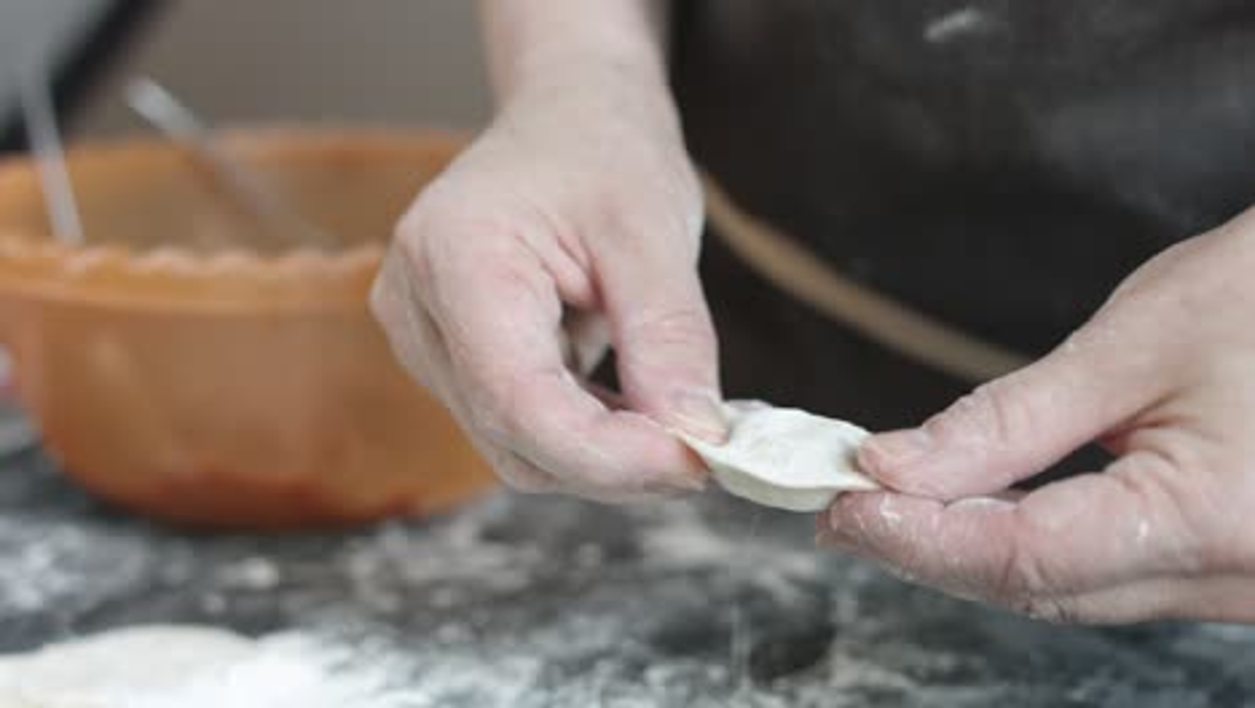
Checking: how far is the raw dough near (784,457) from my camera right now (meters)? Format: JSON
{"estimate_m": 0.570}
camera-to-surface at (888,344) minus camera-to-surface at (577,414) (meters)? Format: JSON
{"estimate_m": 0.146}
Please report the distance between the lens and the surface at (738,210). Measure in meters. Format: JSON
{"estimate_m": 0.757}
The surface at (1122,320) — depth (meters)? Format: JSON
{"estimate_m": 0.539}
